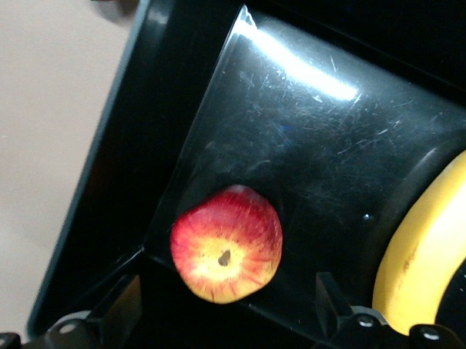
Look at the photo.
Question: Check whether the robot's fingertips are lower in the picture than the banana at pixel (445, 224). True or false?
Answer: true

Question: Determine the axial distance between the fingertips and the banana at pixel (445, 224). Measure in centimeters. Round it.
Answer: approximately 2 cm

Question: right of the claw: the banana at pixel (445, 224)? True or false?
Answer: true

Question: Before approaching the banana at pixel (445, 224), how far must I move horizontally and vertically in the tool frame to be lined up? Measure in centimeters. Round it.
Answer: 13 cm right, 3 cm up

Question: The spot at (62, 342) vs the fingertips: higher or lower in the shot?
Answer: lower

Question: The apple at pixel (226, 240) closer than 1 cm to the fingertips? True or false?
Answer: false

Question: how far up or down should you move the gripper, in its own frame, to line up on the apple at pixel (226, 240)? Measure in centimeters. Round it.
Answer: 2 cm up

